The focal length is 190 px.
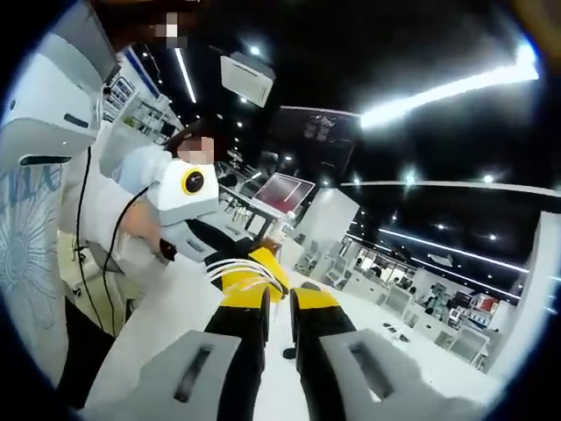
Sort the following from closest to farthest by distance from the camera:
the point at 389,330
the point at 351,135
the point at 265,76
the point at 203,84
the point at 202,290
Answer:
the point at 202,290
the point at 389,330
the point at 351,135
the point at 265,76
the point at 203,84

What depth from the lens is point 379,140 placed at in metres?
2.58

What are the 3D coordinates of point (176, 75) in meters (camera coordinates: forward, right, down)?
(3.191, -2.559, -3.311)

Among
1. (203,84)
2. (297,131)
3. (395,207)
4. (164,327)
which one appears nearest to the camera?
(164,327)

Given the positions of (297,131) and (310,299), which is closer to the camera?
(310,299)

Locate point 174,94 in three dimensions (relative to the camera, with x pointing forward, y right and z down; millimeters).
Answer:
(4118, -3131, -3432)

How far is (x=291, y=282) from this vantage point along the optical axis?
614 mm

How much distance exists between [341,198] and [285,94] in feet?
10.79

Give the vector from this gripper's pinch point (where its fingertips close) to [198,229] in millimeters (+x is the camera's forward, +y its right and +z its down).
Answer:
(58, -98, -33)

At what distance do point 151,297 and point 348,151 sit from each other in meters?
0.93

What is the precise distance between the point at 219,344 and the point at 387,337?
681 millimetres

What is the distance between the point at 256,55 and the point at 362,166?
292.5 cm

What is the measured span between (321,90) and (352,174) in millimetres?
2368

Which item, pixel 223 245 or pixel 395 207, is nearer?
pixel 223 245

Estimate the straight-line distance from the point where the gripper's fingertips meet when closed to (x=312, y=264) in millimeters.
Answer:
4390

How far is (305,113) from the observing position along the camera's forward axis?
102.2cm

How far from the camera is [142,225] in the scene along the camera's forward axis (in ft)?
0.63

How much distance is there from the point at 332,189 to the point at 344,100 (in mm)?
3062

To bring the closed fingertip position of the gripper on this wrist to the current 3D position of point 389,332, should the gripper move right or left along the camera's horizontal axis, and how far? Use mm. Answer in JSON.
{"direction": "right", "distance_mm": 414}

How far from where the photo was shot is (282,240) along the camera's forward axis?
635mm

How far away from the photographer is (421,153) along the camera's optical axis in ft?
7.08

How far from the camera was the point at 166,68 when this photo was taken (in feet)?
9.79

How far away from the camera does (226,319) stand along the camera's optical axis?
7.2 centimetres

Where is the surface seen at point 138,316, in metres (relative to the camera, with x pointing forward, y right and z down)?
(0.130, -0.150, 0.115)

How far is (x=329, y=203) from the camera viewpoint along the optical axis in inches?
195.00

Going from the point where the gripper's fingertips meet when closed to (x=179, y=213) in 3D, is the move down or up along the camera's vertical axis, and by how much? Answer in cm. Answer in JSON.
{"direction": "up", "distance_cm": 5.1}

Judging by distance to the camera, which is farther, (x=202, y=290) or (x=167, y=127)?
(x=167, y=127)
